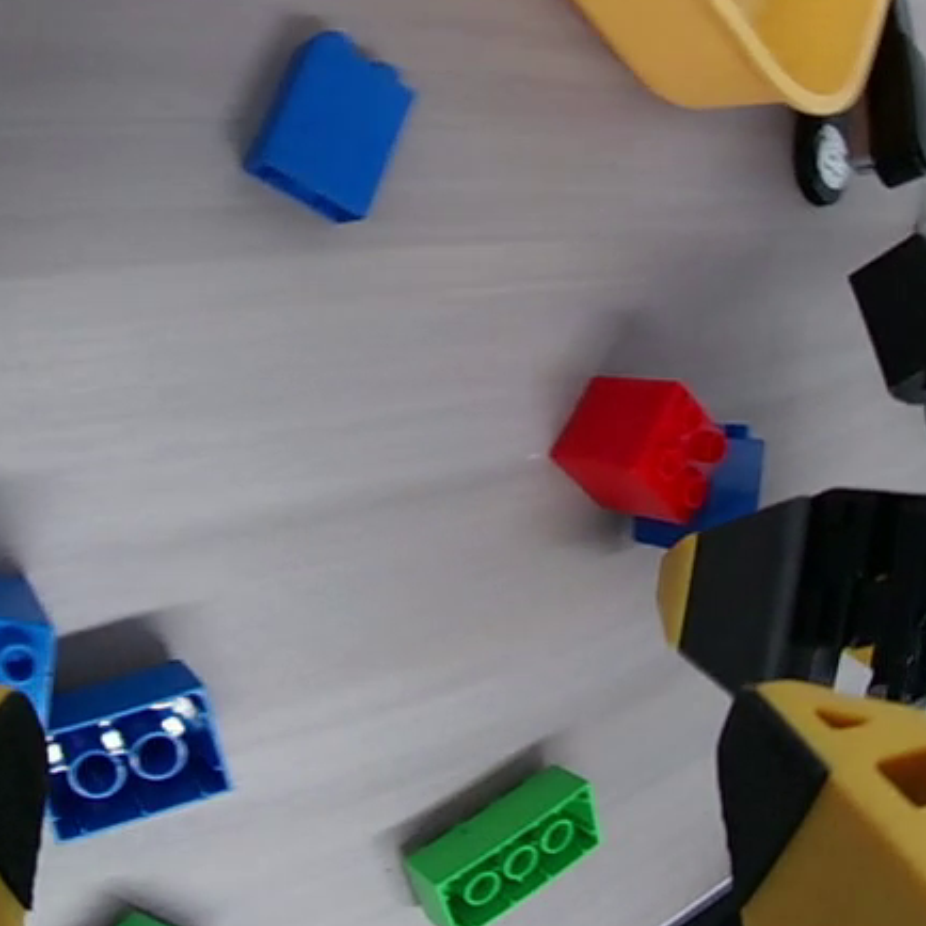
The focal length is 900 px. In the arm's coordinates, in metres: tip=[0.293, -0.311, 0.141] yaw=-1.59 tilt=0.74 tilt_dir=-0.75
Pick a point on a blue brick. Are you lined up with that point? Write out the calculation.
Blue brick: at (323, 148)
Going straight down, the gripper lands at: (71, 555)
Error right in the image ~ 0.057 m
Error up in the image ~ 0.099 m
Image right, in the arm's axes = (cos(yaw), sin(yaw)) = (cos(-1.59), sin(-1.59)) = (-0.019, -1.000)
Image up, in the arm's axes = (-sin(yaw), cos(yaw)) = (1.000, -0.019)
Move = error right * image right + error up * image up = 0.057 * (-0.019, -1.000) + 0.099 * (1.000, -0.019) = (0.098, -0.059) m
Goal = tip + move = (0.293, -0.311) + (0.098, -0.059) = (0.391, -0.370) m
Length of the move = sqrt(0.098**2 + (-0.059)**2) = 0.114 m
Lined up (within 0.02 m)? 0.114 >= 0.02, so no
